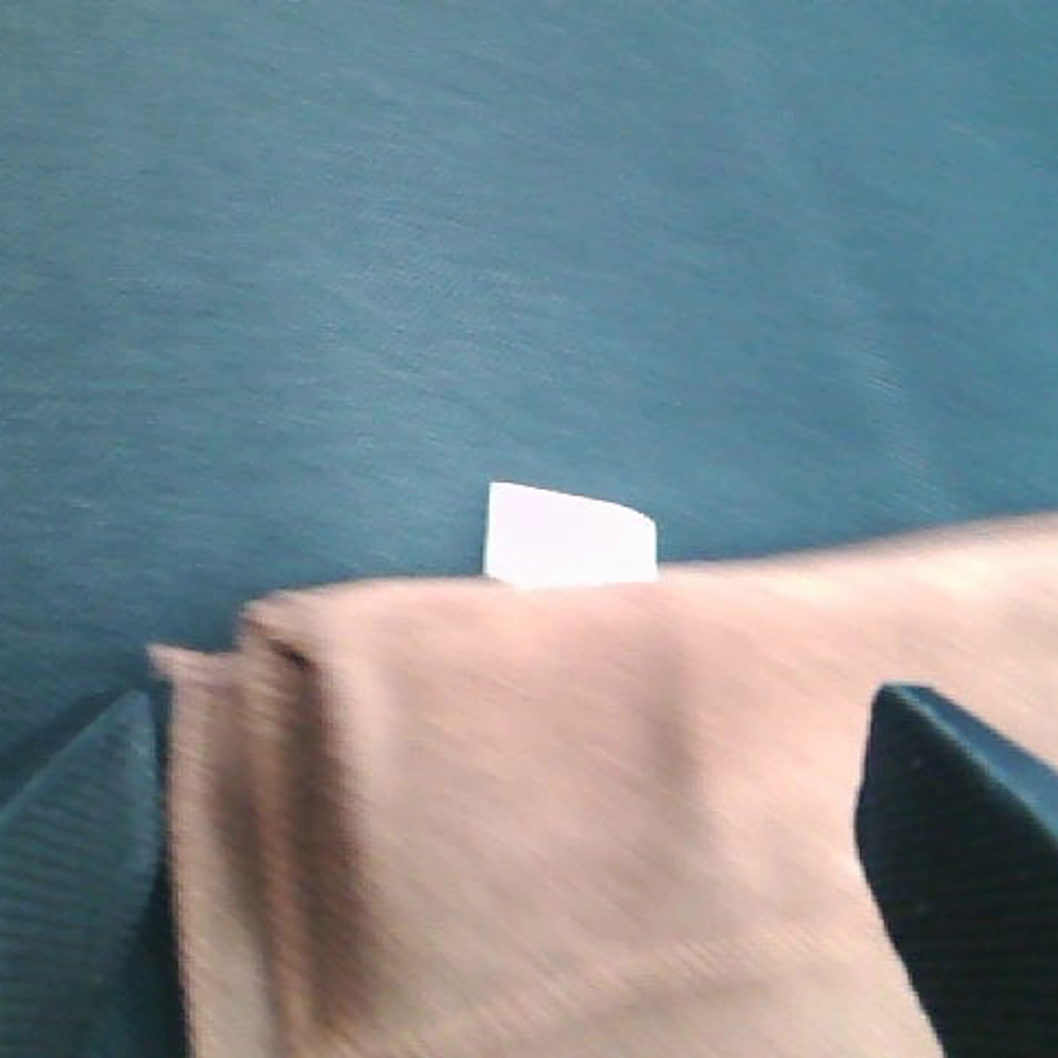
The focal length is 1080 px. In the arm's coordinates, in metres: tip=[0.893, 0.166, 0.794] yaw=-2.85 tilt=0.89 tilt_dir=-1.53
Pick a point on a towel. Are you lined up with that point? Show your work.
Towel: pixel (486, 816)
Spot straight below the gripper: (407, 839)
Offset right in the image ~ 0.013 m
Offset up in the image ~ 0.005 m
Image right, in the arm's axes = (cos(yaw), sin(yaw)) = (cos(-2.85), sin(-2.85)) = (-0.958, -0.287)
Image up, in the arm's axes = (-sin(yaw), cos(yaw)) = (0.287, -0.958)
Move = offset right * image right + offset up * image up = 0.013 * (-0.958, -0.287) + 0.005 * (0.287, -0.958) = (-0.011, -0.009) m
New position = tip + move = (0.893, 0.166) + (-0.011, -0.009) = (0.882, 0.157) m
Distance to move = sqrt((-0.011)**2 + (-0.009)**2) = 0.014 m
Lined up (within 0.02 m)? 0.014 < 0.02, so yes
